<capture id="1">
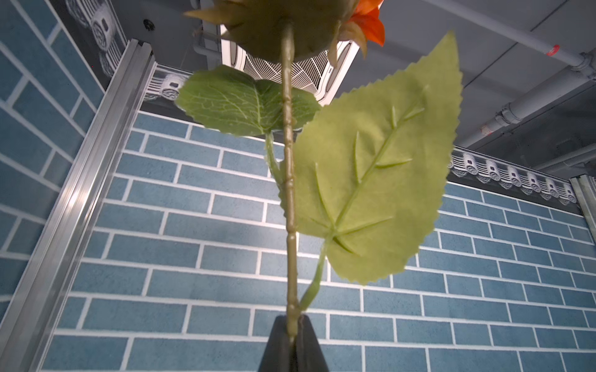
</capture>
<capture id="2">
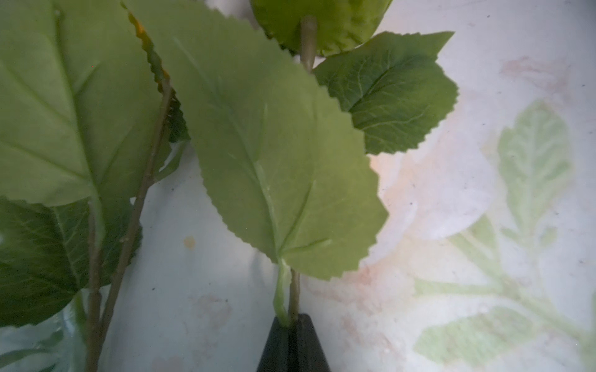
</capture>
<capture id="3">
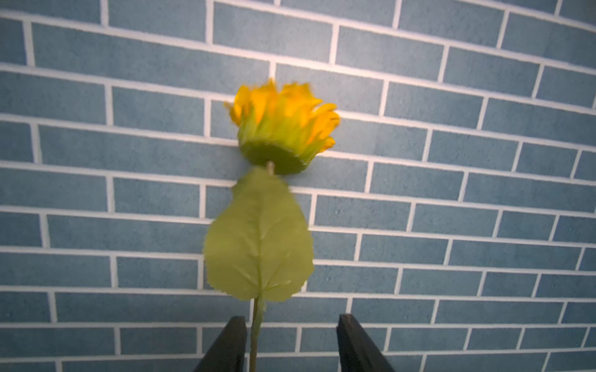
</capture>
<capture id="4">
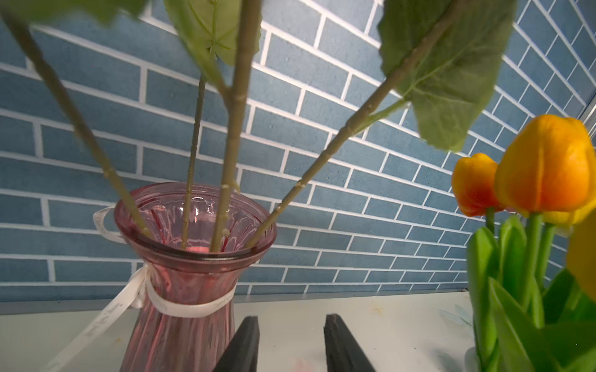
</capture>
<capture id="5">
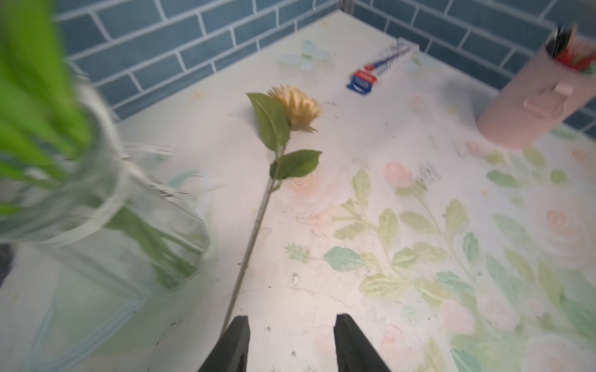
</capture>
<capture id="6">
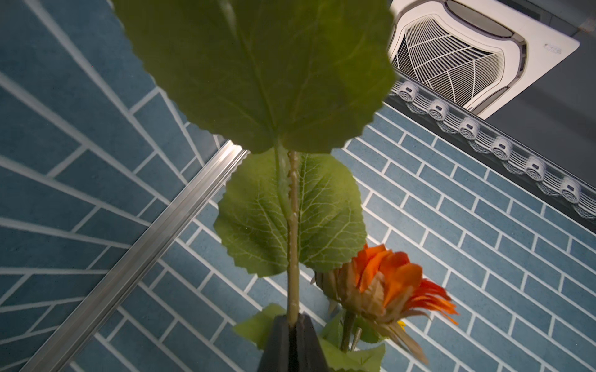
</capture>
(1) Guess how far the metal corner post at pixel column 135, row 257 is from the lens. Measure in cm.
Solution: ~31.4 cm
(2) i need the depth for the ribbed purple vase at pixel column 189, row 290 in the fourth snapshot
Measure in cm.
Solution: ~12.6 cm
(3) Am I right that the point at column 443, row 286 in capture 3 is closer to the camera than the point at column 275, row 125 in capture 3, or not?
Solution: nope
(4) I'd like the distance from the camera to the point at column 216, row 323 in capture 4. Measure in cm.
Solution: ~15.2 cm
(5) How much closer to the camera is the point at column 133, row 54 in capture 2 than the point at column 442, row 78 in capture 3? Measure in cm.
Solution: 14.9 cm
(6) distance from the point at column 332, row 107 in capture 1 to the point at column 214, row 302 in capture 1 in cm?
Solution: ~31.5 cm
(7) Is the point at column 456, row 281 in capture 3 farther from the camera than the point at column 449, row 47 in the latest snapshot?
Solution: nope
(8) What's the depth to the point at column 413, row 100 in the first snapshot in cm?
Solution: ~7.8 cm
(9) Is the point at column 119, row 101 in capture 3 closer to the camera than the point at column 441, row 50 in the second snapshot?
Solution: nope
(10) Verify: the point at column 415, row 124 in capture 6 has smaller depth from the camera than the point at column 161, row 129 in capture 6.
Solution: nope
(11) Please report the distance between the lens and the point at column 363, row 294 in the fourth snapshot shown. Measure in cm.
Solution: ~48.6 cm
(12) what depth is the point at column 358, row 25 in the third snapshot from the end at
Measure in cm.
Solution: ~27.9 cm
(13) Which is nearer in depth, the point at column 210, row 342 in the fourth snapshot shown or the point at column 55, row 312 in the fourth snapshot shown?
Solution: the point at column 210, row 342 in the fourth snapshot shown
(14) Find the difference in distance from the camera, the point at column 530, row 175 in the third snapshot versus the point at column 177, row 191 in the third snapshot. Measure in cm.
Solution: ~4.3 cm
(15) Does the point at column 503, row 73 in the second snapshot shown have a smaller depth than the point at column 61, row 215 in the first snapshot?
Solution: yep
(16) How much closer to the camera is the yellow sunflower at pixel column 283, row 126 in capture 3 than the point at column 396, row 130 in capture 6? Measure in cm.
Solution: 31.5 cm
